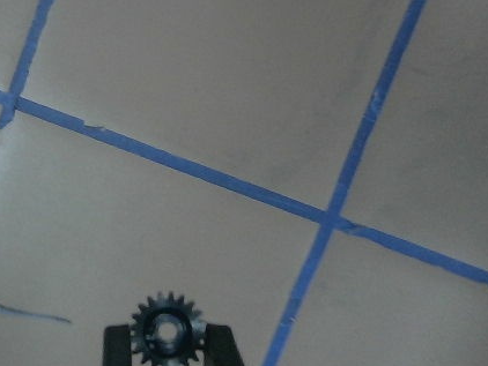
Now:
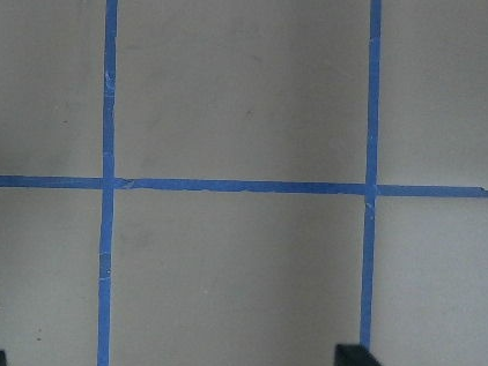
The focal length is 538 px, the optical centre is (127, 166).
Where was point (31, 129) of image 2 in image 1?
[264, 128]
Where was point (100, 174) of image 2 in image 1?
[324, 206]
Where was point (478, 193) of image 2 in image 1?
out of view
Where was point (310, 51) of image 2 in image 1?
out of view
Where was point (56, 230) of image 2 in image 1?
[249, 251]
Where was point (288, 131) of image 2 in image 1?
out of view
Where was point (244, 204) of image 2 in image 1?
[479, 299]
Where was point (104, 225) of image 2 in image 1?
[306, 265]
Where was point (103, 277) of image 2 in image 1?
[283, 322]
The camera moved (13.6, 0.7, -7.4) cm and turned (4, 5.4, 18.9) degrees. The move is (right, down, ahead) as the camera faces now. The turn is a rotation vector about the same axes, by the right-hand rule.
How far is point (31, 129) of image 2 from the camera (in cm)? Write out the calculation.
Same point in image 1: (264, 128)
Lens distortion: small
Without the rotation = (264, 128) rotated by (-4, -5.4, -18.9) degrees = (198, 132)
Parallax in x = 198 − 31 = 167 px
Pixels from centre = 198 − 127 = 71 px
Depth = (focal length × move right − pixels from centre × move ahead) ÷ parallax = (538 × 13.6 − 71 × (-7.4)) ÷ 167 = (7316.8 − (-525.4)) ÷ 167 = 7842.2 ÷ 167 = 47.0 cm
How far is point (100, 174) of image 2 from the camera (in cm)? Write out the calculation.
Same point in image 1: (324, 206)
Lens distortion: small
Without the rotation = (324, 206) rotated by (-4, -5.4, -18.9) degrees = (278, 185)
Parallax in x = 278 − 100 = 178 px
Pixels from centre = 278 − 127 = 151 px
Depth = (focal length × move right − pixels from centre × move ahead) ÷ parallax = (538 × 13.6 − 151 × (-7.4)) ÷ 178 = (7316.8 − (-1117.4)) ÷ 178 = 8434.2 ÷ 178 = 47.4 cm
